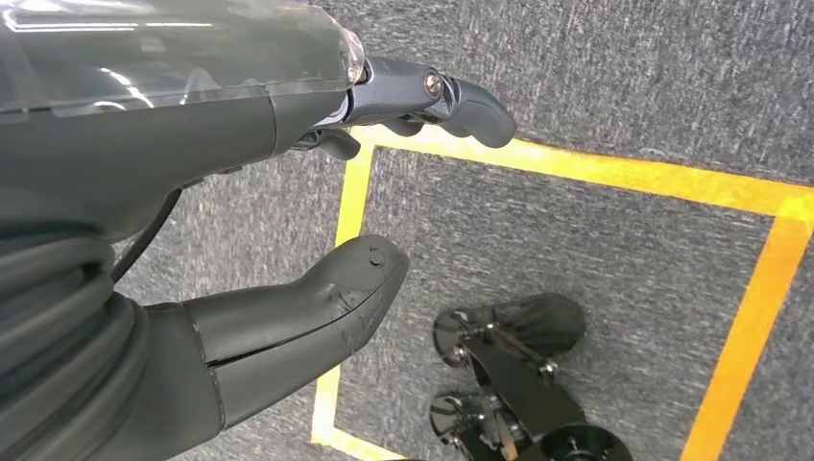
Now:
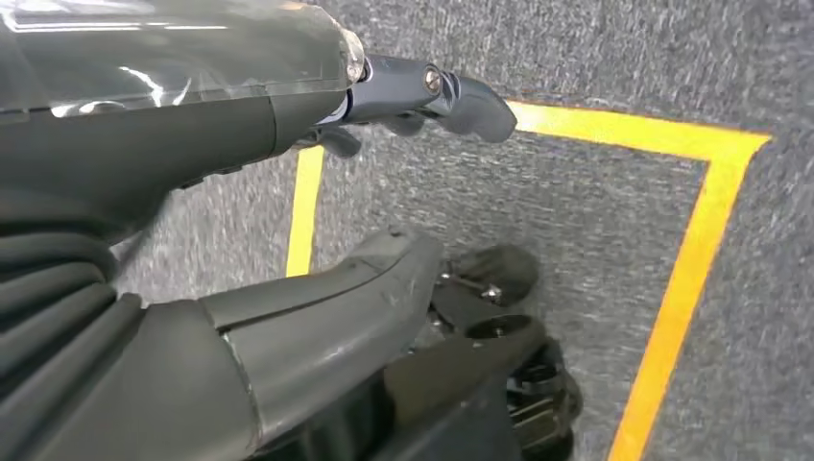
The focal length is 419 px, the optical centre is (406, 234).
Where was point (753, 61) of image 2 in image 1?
out of view
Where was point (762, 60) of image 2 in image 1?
out of view
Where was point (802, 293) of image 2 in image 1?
out of view
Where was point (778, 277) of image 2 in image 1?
out of view
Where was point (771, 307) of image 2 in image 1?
out of view
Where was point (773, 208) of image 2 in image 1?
out of view
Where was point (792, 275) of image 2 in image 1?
out of view
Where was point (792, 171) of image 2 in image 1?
out of view
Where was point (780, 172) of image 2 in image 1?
out of view
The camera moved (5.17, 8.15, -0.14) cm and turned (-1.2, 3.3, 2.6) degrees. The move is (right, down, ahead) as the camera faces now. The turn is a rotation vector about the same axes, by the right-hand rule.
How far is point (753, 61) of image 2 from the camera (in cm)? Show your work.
In image 1: out of view, so can't triangulate
Depth by eye ≈ 32.5 cm
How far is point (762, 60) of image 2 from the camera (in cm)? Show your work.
In image 1: out of view, so can't triangulate
Depth by eye ≈ 32.4 cm
